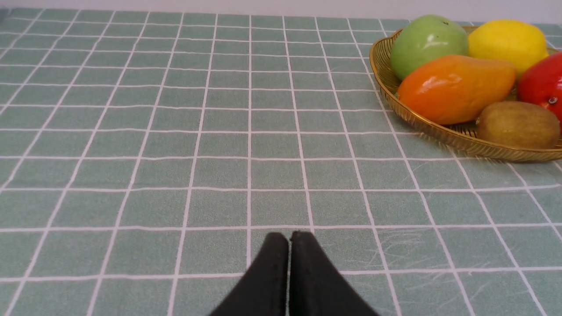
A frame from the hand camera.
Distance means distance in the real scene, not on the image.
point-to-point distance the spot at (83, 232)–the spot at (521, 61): 46 centimetres
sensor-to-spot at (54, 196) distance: 30 centimetres
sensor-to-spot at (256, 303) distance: 8 centimetres
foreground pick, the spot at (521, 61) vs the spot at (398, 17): the spot at (521, 61)
